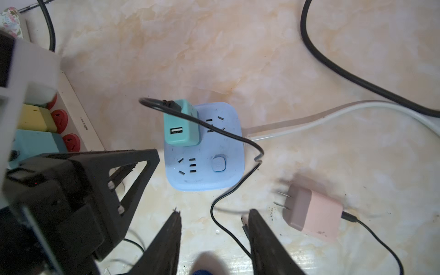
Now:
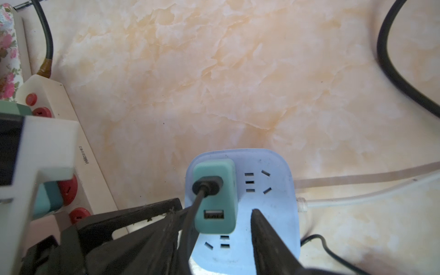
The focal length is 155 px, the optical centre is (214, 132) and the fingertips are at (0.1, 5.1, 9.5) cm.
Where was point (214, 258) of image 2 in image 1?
[185, 180]
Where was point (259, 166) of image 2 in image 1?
[216, 114]
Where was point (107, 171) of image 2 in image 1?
[103, 136]
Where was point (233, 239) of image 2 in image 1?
[199, 166]
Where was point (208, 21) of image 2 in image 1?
[181, 16]
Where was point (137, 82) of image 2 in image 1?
[126, 66]
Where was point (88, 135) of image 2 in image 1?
[87, 111]
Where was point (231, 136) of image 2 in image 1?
[200, 100]
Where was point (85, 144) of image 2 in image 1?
[84, 117]
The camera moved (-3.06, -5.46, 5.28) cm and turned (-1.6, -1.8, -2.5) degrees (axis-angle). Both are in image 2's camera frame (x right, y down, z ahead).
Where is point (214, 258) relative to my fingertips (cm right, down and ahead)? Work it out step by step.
In image 1: (185, 180)
Lens distortion: small
Without the rotation = (185, 180) rotated by (1.6, 1.8, 2.5) degrees = (188, 174)
Disparity in y = 174 - 258 = -84 px
Pixels from centre = 174 - 132 = 42 px
Depth = (focal length * move down - pixels from centre * move ahead) / disparity = (155 * (-5.46) - 42 * 5.28) / (-84) = (-846.3 - 221.76) / (-84) = -1068.06 / (-84) = 12.7 cm
Right of the camera ~ 0.0 cm
Down from the camera ~ 9.7 cm
Offset = (right, down, depth) - fingertips = (0.0, 9.7, 12.7) - (0.1, 5.1, 9.5) = (-0.1, 4.6, 3.2) cm
Is that point where the fingertips would close? no
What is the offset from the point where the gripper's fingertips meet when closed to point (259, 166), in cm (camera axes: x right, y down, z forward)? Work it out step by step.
In image 1: (216, 114)
Lens distortion: small
Without the rotation = (216, 114) rotated by (1.6, 1.8, 2.5) degrees = (222, 110)
Disparity in y = 110 - 166 = -56 px
Pixels from centre = 110 - 132 = -22 px
Depth = (focal length * move down - pixels from centre * move ahead) / disparity = (155 * (-5.46) - (-22) * 5.28) / (-56) = (-846.3 - (-116.16)) / (-56) = -730.14 / (-56) = 13.0 cm
Right of the camera ~ 3.8 cm
Down from the camera ~ 2.7 cm
Offset = (right, down, depth) - fingertips = (3.8, 2.7, 13.0) - (0.1, 5.1, 9.5) = (3.7, -2.4, 3.5) cm
Is that point where the fingertips would close? no
